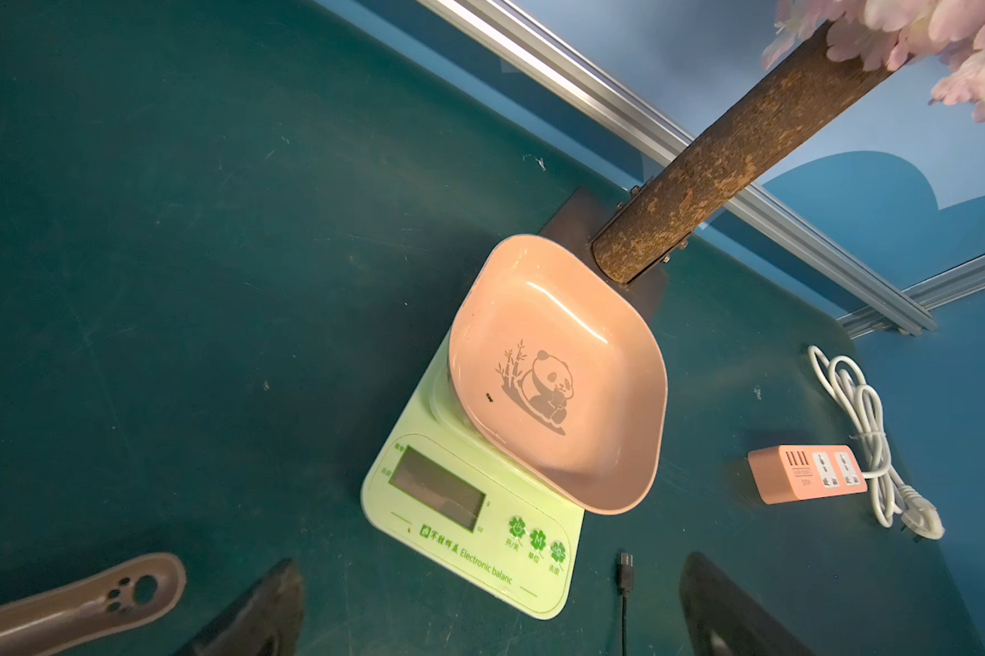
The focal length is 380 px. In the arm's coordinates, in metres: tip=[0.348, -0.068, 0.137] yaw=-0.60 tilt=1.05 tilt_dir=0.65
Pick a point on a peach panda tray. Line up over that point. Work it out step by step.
Peach panda tray: at (560, 378)
Going straight down, the gripper lands at: (375, 563)
Offset right in the picture ≈ 0.097 m
Offset up in the picture ≈ 0.098 m
Picture right, in the arm's axes = (cos(yaw), sin(yaw)) = (cos(-0.60), sin(-0.60)) = (0.825, -0.565)
Picture up, in the arm's axes = (-sin(yaw), cos(yaw)) = (0.565, 0.825)
Move = offset right × picture right + offset up × picture up = 0.097 × (0.825, -0.565) + 0.098 × (0.565, 0.825) = (0.135, 0.026) m
New position = tip + move = (0.348, -0.068) + (0.135, 0.026) = (0.483, -0.042) m
Length of the move = √(0.135² + 0.026²) = 0.137 m
Lined up before moving (within 0.02 m)? 0.137 ≥ 0.02, so no
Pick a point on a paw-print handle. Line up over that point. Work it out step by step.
Paw-print handle: at (75, 606)
Going straight down, the gripper lands at: (375, 563)
Offset right in the picture ≈ -0.107 m
Offset up in the picture ≈ -0.012 m
Picture right, in the arm's axes = (cos(yaw), sin(yaw)) = (cos(-0.60), sin(-0.60)) = (0.825, -0.565)
Picture up, in the arm's axes = (-sin(yaw), cos(yaw)) = (0.565, 0.825)
Move = offset right × picture right + offset up × picture up = -0.107 × (0.825, -0.565) + (-0.012) × (0.565, 0.825) = (-0.095, 0.051) m
New position = tip + move = (0.348, -0.068) + (-0.095, 0.051) = (0.253, -0.017) m
Length of the move = √((-0.095)² + 0.051²) = 0.108 m
Lined up before moving (within 0.02 m)? 0.108 ≥ 0.02, so no
